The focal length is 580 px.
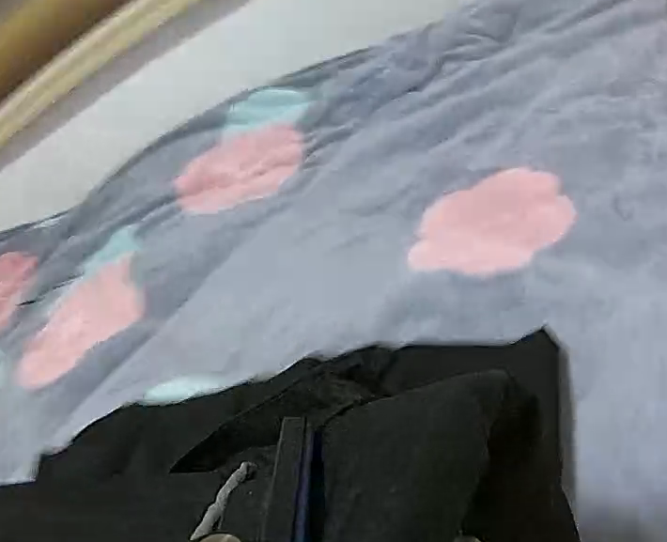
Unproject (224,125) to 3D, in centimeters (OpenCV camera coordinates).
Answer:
(-17.6, -23.7, 90.8)

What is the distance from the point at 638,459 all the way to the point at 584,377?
0.073m

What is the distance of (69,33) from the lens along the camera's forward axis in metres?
0.817

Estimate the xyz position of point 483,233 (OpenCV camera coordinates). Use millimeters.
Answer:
(131, -33, 494)

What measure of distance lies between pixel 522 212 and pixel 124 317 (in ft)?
1.623

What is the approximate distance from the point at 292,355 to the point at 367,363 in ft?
0.372

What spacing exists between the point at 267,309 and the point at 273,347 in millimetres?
56

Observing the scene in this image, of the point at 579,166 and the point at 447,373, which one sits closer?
the point at 447,373

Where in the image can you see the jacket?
(114, 492)

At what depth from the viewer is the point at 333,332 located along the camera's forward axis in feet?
1.648

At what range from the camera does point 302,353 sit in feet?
1.648

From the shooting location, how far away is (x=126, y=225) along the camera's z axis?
2.899ft

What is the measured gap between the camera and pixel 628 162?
1.494 feet

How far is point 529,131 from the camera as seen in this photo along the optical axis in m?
0.558

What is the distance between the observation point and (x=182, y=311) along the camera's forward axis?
654 mm

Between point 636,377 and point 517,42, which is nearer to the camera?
point 636,377

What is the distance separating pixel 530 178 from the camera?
0.509 meters

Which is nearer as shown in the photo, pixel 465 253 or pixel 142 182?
pixel 465 253
